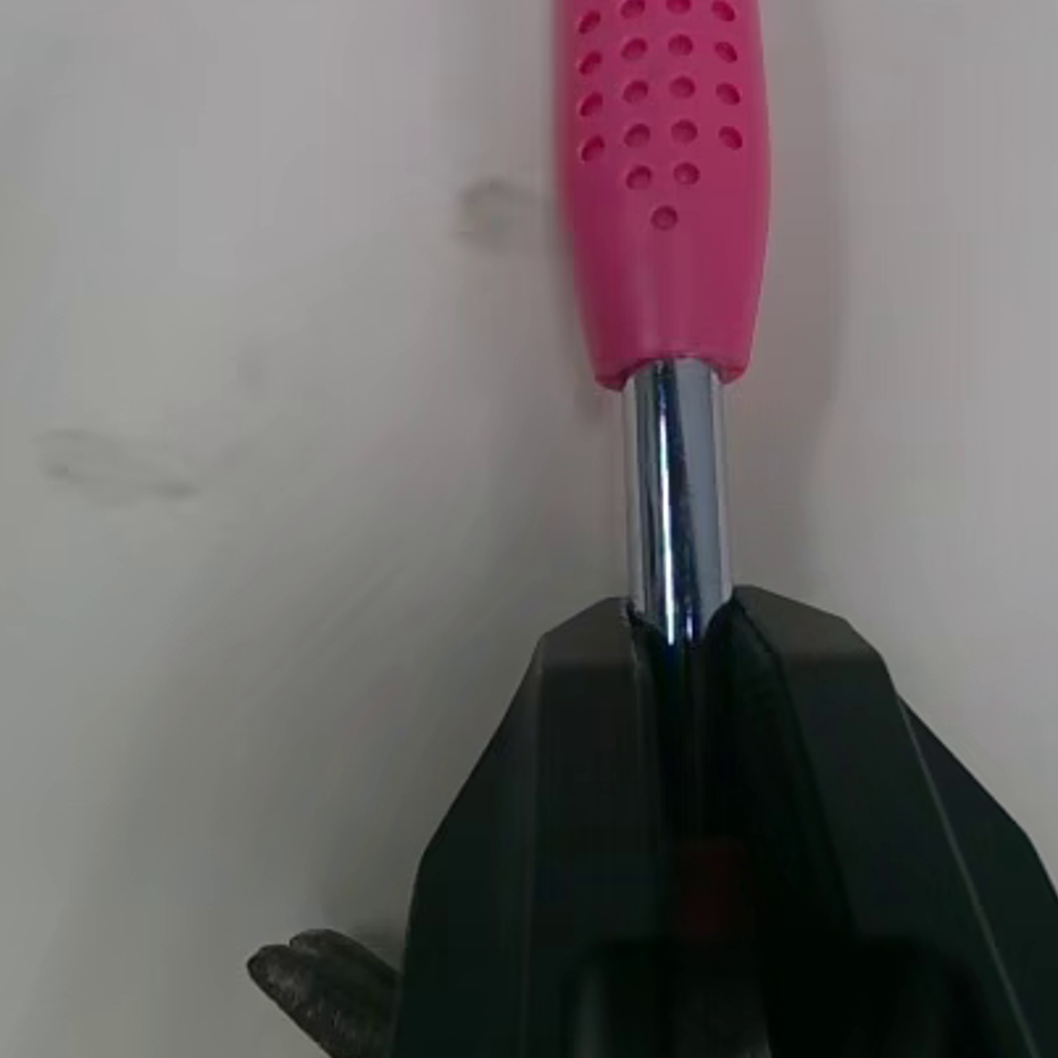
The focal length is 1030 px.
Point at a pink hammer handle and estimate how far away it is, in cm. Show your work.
Location: (659, 25)
Endpoints: (559, 141), (767, 137)
Span in pixels = √((767 − 559)² + (141 − 137)²) = 208 px
Actual span ≈ 2.1 cm
Distance = focal length × actual span / span in pixels = 1030 × 2.1 / 208 = 10.4 cm
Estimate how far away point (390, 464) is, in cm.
12.2
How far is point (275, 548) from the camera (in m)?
0.120
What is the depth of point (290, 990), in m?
0.092
